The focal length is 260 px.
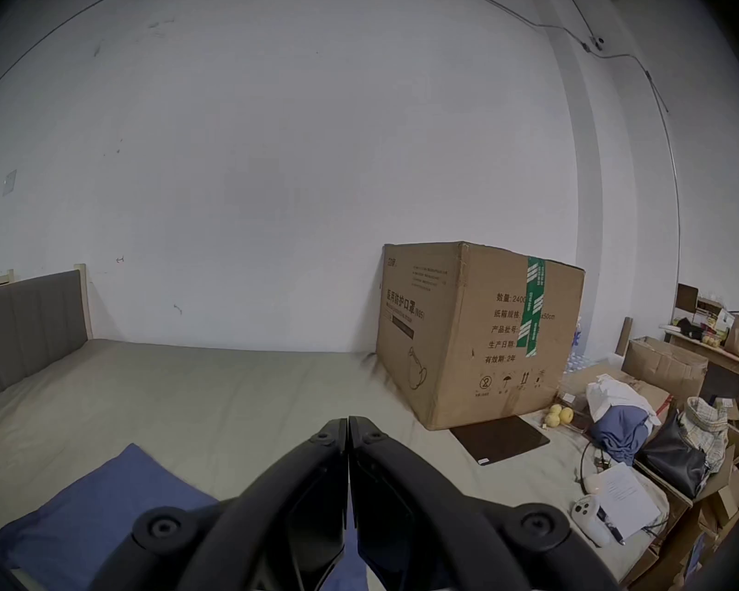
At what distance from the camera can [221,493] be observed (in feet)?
1.105

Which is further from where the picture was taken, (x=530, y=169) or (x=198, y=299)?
(x=530, y=169)

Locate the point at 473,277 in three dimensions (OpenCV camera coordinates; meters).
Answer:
(0.244, -0.044, 0.585)

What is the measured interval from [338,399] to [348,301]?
49.7 centimetres

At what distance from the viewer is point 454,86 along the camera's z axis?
3.573 feet

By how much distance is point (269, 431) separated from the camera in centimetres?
55.4

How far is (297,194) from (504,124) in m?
1.244

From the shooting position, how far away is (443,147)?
3.742 feet

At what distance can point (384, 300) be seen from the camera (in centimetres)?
112.4

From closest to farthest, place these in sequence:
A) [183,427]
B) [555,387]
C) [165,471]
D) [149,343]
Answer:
[165,471], [183,427], [555,387], [149,343]

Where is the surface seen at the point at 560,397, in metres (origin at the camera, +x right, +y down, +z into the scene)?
(0.700, 0.357, 0.741)

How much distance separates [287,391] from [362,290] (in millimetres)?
567

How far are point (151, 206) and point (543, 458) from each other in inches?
65.89

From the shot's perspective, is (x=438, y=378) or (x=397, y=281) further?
(x=397, y=281)

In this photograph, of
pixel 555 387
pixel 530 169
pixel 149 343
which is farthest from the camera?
pixel 530 169

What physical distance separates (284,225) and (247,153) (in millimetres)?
364

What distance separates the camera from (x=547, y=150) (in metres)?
1.294

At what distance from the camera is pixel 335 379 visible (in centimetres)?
88.4

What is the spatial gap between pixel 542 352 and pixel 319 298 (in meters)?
0.883

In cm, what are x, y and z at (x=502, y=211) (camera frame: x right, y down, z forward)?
(72.8, -46.2, 128.1)

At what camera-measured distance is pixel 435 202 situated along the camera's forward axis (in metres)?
1.180

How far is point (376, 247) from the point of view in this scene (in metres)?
1.149

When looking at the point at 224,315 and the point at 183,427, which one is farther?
the point at 224,315
